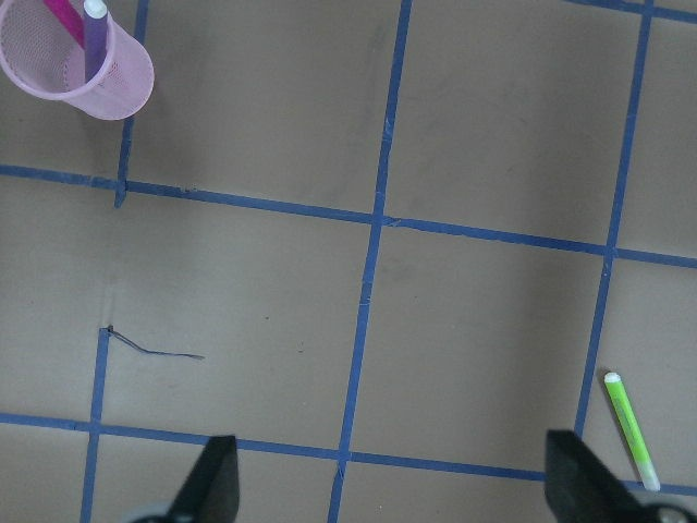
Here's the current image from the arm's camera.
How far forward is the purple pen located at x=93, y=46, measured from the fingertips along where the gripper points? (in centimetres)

24.4

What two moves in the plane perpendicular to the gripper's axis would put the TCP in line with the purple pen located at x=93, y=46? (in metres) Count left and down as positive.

(0.208, -0.195)

